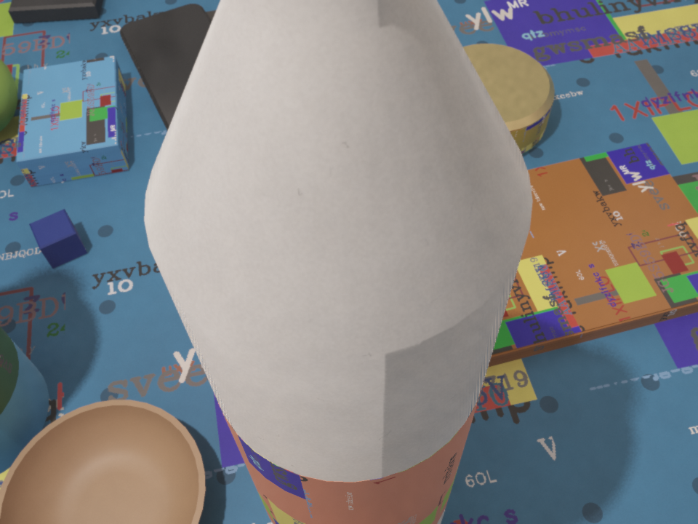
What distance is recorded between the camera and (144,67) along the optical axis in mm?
527

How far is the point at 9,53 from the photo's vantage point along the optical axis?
553 millimetres

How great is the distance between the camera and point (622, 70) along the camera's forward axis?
20.56 inches

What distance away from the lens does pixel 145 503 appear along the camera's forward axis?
349mm

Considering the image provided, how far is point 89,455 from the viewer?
0.361m

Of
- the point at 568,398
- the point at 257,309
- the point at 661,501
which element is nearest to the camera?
the point at 257,309

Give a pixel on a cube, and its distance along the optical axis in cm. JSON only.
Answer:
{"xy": [57, 239], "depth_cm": 42.0}

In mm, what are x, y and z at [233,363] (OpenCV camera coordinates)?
(-25, 22, 154)

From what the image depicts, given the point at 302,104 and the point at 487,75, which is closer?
the point at 302,104

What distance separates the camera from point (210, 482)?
358 millimetres

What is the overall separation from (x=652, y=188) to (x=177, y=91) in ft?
1.082

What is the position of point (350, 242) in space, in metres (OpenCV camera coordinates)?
(0.000, -0.003, 0.126)

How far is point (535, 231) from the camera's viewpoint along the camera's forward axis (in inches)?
16.75

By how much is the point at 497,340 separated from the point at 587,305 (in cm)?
5.6

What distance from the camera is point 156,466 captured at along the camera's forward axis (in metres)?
0.359

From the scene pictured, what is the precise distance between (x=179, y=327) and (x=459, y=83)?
1.029ft

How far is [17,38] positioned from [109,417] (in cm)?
35.6

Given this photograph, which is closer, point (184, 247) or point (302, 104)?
point (302, 104)
